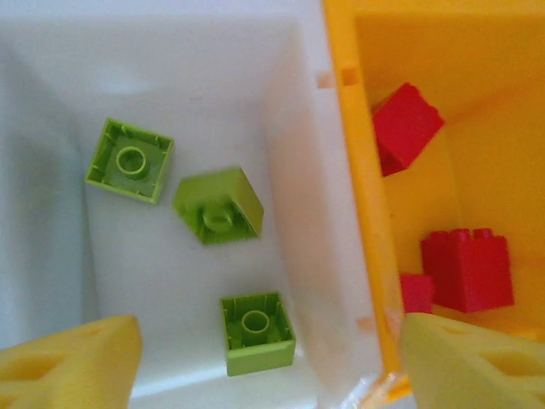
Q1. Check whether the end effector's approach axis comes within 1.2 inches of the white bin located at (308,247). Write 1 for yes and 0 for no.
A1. 1

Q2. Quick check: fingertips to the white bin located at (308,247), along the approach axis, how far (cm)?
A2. 5.5 centimetres

